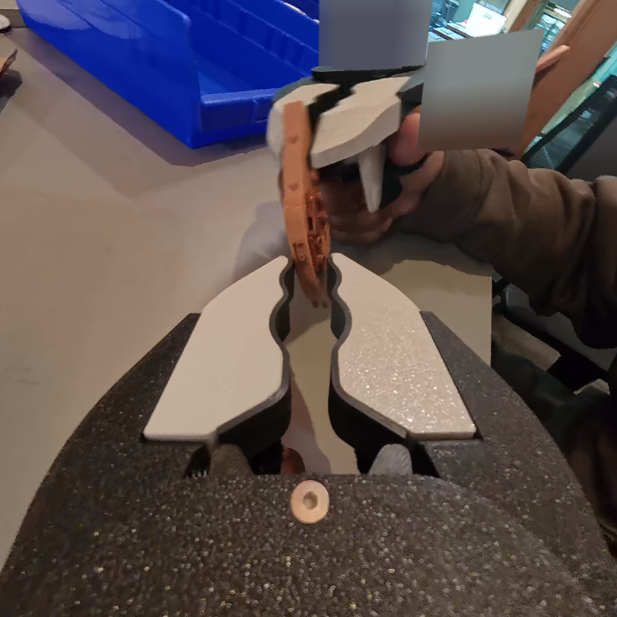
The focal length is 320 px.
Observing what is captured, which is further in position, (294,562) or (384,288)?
(384,288)

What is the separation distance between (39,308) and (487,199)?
1.104ft

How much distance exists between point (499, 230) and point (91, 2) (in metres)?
0.408

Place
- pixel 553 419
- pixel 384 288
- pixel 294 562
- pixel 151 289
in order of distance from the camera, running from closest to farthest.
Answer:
pixel 294 562 → pixel 384 288 → pixel 151 289 → pixel 553 419

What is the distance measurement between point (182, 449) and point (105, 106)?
0.356 metres

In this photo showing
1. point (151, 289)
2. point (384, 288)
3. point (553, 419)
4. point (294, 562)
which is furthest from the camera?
point (553, 419)

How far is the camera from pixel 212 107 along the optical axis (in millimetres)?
255

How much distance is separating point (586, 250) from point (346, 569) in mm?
383

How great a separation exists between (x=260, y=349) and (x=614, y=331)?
15.68 inches

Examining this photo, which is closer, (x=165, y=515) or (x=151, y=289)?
(x=165, y=515)

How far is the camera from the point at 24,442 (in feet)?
0.440

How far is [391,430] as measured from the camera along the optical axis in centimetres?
6.6

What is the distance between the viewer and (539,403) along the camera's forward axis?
0.413m

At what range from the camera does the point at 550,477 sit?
0.058 metres

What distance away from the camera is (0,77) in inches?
9.50

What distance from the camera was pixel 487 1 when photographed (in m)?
4.534

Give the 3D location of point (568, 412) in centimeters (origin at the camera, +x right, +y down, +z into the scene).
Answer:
(29.4, 11.4, 36.8)

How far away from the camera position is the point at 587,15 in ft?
3.595

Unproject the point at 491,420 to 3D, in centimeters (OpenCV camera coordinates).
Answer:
(3.8, 2.2, 6.7)

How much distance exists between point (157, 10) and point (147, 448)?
295 millimetres

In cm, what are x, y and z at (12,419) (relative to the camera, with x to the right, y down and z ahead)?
(-12.0, 4.4, 13.7)

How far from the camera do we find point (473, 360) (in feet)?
0.262
